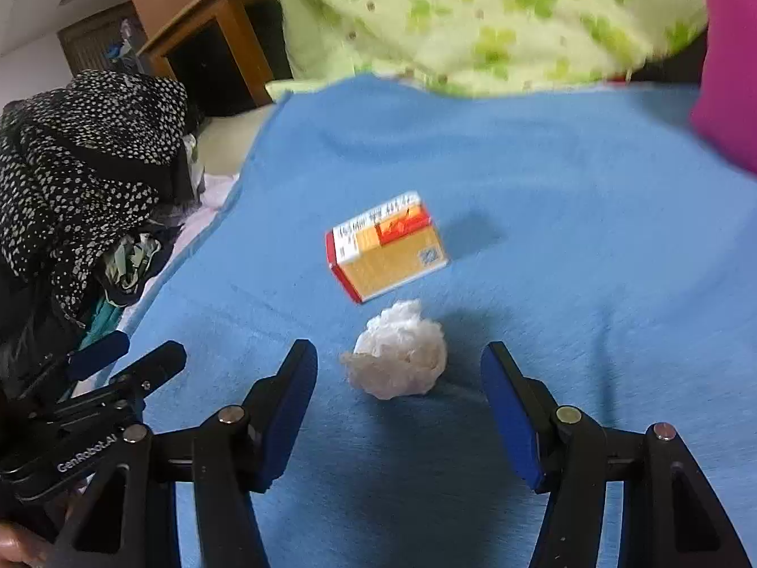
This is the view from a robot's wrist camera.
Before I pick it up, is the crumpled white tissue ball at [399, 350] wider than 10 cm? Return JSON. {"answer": false}
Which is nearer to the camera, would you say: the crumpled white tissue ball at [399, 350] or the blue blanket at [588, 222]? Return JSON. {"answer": "crumpled white tissue ball"}
